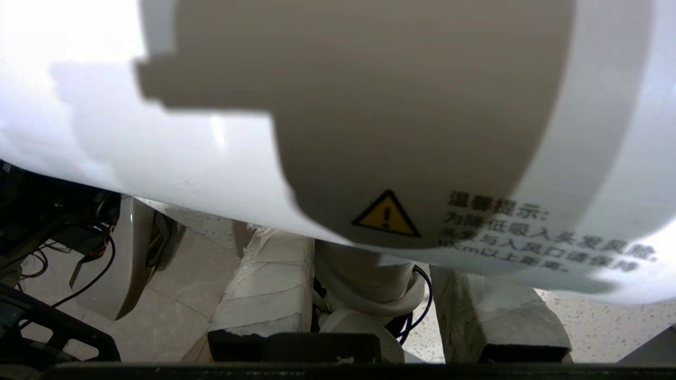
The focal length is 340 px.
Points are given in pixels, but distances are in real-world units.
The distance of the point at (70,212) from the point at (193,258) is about 1.5 ft.
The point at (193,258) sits 4.1 ft from the camera.
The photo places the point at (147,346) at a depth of 4.6 ft.
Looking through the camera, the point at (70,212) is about 2.9 ft away.
